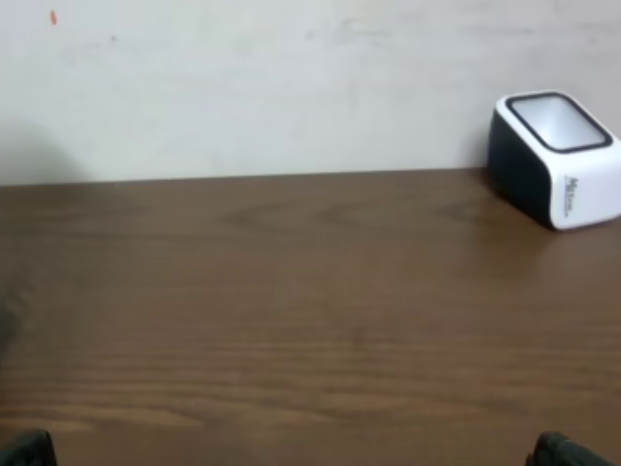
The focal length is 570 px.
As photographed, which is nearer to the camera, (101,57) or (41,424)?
(41,424)

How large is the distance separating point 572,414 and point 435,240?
20.3 centimetres

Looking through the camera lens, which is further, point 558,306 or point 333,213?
point 333,213

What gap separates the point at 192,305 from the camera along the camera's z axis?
41.3cm

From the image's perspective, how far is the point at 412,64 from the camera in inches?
22.81

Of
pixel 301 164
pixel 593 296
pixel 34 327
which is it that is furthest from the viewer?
pixel 301 164

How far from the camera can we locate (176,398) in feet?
1.08

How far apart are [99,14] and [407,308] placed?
393mm

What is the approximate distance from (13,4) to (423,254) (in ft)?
1.43

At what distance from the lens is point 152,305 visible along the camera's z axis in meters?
0.41

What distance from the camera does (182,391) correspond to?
0.34m

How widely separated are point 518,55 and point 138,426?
19.50 inches

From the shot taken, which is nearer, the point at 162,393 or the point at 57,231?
the point at 162,393

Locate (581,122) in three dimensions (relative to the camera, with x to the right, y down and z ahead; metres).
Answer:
(0.244, -0.099, 0.529)

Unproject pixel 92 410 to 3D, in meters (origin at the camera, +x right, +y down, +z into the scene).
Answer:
(-0.127, 0.103, 0.321)

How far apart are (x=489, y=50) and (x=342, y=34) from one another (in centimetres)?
14.7

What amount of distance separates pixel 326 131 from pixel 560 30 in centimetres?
24.6

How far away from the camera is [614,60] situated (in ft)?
1.94

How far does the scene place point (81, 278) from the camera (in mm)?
445

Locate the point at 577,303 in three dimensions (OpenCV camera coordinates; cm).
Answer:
(19.1, 5.1, 41.3)

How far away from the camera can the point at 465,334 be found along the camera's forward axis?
1.250 feet

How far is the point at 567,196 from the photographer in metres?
0.49

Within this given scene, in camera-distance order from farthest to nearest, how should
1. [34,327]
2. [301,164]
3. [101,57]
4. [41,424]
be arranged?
1. [301,164]
2. [101,57]
3. [34,327]
4. [41,424]
